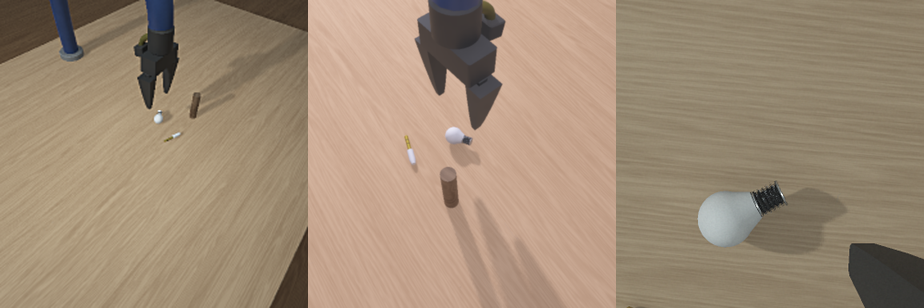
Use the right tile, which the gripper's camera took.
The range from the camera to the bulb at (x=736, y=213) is 17.4 cm.
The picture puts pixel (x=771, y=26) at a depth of 18.9 cm.
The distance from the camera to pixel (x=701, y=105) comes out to 19.1 cm.
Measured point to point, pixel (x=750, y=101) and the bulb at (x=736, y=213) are 5.7 cm apart.
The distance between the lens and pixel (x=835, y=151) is 19.9 cm.
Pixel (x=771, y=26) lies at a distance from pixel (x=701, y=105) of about 5.0 cm.
